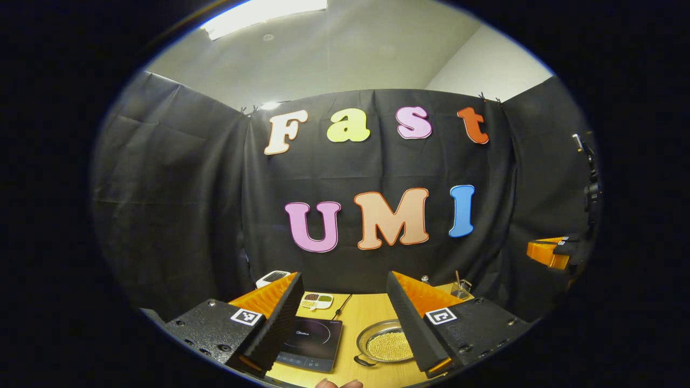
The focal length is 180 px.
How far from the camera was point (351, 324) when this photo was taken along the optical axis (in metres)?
0.534

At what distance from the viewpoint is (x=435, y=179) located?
0.728 m

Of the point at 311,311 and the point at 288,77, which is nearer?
the point at 311,311

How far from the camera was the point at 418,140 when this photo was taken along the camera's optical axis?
0.743 m

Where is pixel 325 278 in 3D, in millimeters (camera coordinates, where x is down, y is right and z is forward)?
(498, -112, 831)

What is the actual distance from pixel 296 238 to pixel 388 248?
465 millimetres

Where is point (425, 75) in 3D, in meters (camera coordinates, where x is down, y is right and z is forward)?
(-1.790, 1.022, 1.505)

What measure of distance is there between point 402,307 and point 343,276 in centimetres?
82.1

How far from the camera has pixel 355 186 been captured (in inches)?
31.38

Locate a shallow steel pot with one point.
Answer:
(384, 343)

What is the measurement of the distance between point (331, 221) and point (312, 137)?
503mm

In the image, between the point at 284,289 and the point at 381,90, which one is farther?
the point at 381,90

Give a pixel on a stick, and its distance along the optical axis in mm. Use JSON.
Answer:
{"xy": [457, 276], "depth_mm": 625}

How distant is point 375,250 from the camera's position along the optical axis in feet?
2.566

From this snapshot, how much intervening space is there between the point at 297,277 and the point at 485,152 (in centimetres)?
101.5

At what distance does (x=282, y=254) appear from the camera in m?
0.868

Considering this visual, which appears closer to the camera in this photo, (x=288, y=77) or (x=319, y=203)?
(x=319, y=203)

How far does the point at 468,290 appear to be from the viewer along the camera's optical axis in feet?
1.821

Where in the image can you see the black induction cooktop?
(312, 343)

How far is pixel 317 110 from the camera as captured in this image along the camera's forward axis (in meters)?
0.861
